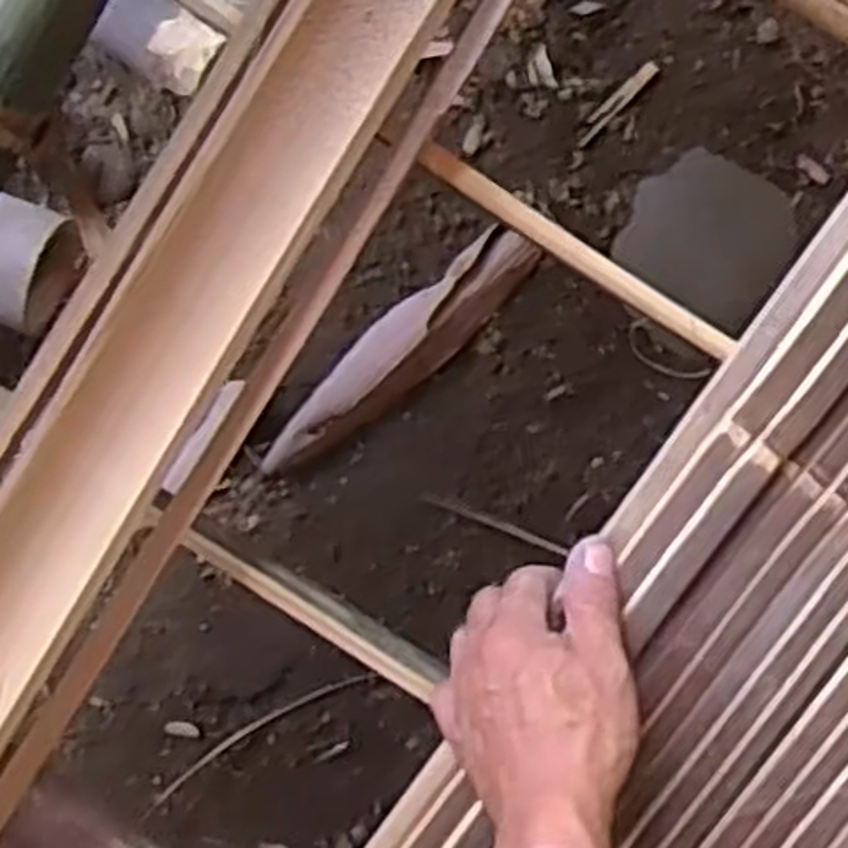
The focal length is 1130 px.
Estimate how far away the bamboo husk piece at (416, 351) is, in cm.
85.5
